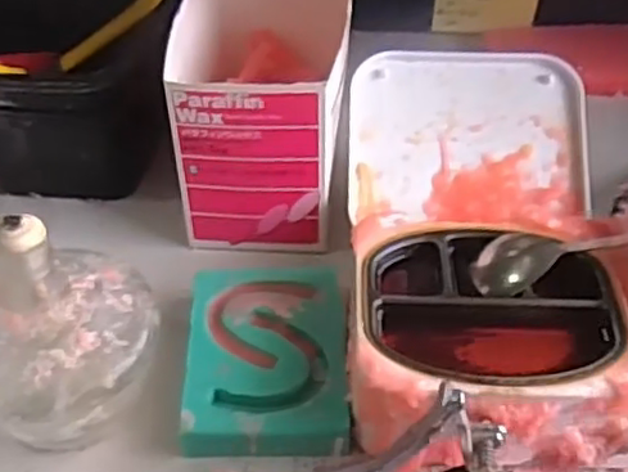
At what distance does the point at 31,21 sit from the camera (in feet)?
1.929

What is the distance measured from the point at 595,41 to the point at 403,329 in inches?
14.31

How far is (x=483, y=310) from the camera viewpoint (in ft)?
1.177

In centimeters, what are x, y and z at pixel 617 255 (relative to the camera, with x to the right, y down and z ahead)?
(14.0, 1.0, 37.6)

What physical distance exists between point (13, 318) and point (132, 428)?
79mm

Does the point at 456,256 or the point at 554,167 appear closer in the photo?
the point at 456,256

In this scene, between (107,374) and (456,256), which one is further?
(456,256)

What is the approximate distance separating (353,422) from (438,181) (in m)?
0.149

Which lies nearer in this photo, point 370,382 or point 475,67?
point 370,382

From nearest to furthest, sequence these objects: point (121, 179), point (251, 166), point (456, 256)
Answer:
point (456, 256) < point (251, 166) < point (121, 179)

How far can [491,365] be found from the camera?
34.5 cm

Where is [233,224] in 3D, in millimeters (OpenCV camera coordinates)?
(-45, -5, 448)

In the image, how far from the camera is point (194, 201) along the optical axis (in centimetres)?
44.1

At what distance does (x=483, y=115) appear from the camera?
17.70 inches

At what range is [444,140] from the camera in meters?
0.445

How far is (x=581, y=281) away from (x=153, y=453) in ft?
0.686

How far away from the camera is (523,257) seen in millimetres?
393

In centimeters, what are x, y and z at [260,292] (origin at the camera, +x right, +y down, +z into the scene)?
(-2.7, 2.9, 40.6)

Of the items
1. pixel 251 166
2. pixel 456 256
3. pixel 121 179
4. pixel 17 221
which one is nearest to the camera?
pixel 17 221

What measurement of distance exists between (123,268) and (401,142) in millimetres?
169

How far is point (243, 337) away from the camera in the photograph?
1.251 feet

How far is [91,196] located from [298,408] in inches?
8.73

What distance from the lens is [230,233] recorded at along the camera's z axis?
1.482ft
